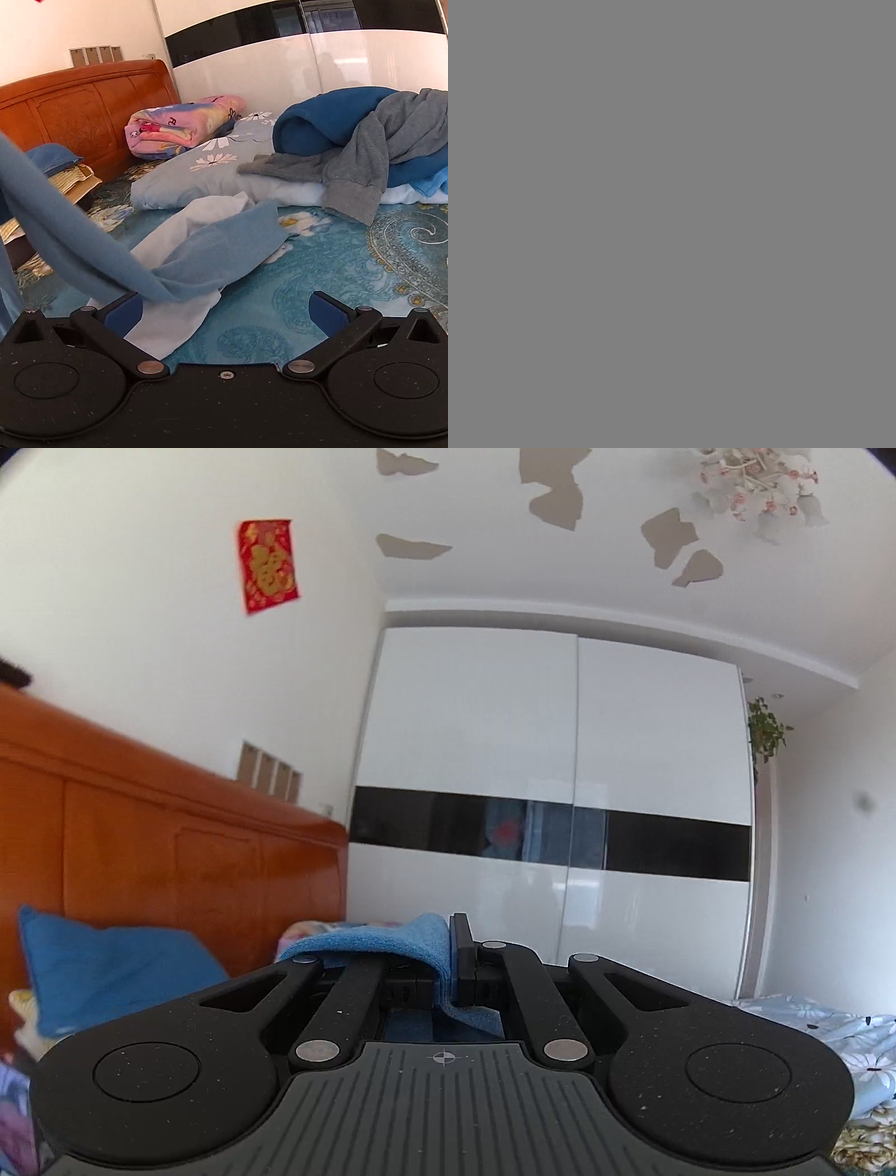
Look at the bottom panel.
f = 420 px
Prompt: Find the depth of the white sliding wardrobe at <560, 784>.
Response: About 1.93 metres.

Prompt: distance camera the orange wooden headboard at <169, 862>
Response: About 0.72 metres.

Prompt: So how far away from us is the spot at pixel <313, 1149> in this picture?
Response: About 0.04 metres.

Prompt: What is the depth value of the spot at pixel <717, 732>?
Response: About 1.83 metres.

Prompt: From this vantage point, how far off is the spot at pixel <382, 544>?
Response: About 1.72 metres.

Prompt: What is the distance between the white sliding wardrobe at <560, 784> and the orange wooden headboard at <169, 862>, measured point to point?
Response: About 1.67 metres.

Prompt: What's the straight distance from the spot at pixel <481, 591> over to the spot at pixel <382, 544>?
Response: About 0.62 metres.

